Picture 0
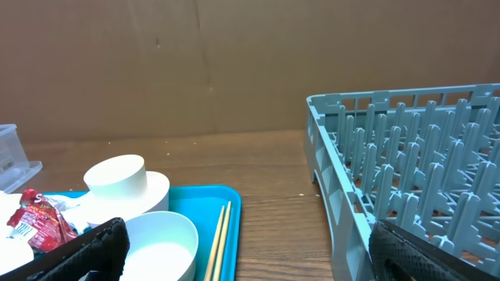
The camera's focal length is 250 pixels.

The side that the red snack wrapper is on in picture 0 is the left.
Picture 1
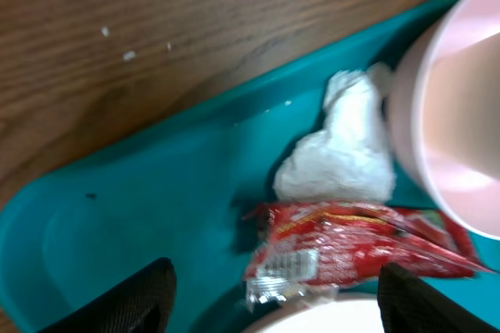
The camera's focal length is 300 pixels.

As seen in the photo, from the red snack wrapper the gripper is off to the left.
